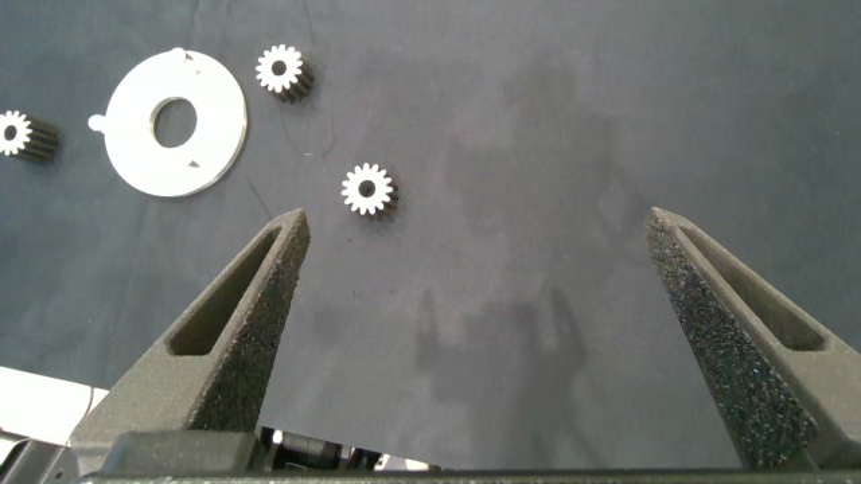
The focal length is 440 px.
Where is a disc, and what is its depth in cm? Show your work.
Pixel: (215, 135)
Endpoints: (121, 178), (228, 71)
Apparent span = √((228 - 121)² + (178 - 71)²) = 151 px
True span ≈ 13.9 cm
Depth = focal length · true span / apparent span = 440 · 13.9 / 151 = 40.5 cm
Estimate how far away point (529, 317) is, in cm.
34.8
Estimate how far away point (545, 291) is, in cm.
34.9
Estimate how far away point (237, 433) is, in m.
0.064
